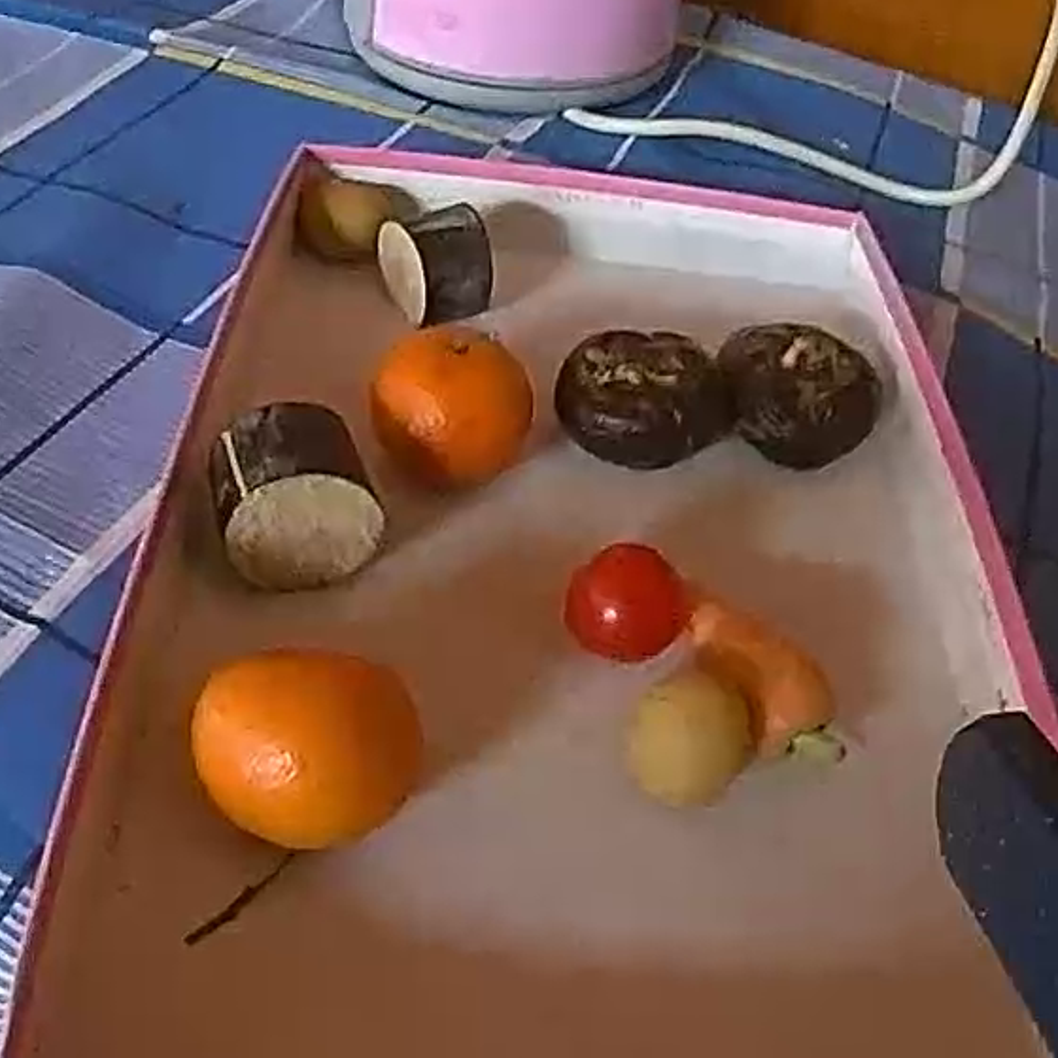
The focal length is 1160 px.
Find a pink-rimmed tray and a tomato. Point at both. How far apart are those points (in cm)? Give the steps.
Pink-rimmed tray: pixel (985, 575), depth ≈ 24.3 cm
Tomato: pixel (628, 601), depth ≈ 23.6 cm
Offset across the image ≈ 8.5 cm
Depth offset = 24.3 - 23.6 = 0.7 cm
Straight-line distance = √(offset across the image² + depth offset²) = √(8.5² + 0.7²) = 8.5 cm
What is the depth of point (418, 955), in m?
0.190
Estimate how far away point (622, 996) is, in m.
0.186
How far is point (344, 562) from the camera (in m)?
0.253
